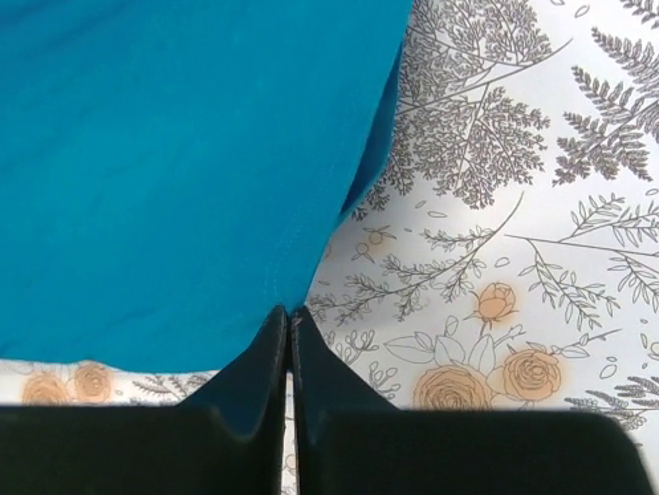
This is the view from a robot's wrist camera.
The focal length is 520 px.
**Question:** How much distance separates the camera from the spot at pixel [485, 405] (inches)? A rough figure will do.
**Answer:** The z-distance from the camera to the spot at pixel [485, 405] is 11 in.

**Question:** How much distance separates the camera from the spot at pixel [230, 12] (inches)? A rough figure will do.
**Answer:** The z-distance from the camera to the spot at pixel [230, 12] is 10 in.

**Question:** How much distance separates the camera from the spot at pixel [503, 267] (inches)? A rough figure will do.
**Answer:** The z-distance from the camera to the spot at pixel [503, 267] is 10 in.

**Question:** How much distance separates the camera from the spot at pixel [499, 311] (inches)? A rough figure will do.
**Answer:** The z-distance from the camera to the spot at pixel [499, 311] is 10 in.

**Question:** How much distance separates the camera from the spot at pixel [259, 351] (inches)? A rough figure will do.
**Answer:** The z-distance from the camera to the spot at pixel [259, 351] is 4 in.

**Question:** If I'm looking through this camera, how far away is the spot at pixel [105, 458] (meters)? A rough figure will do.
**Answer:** The spot at pixel [105, 458] has a depth from the camera of 0.03 m.

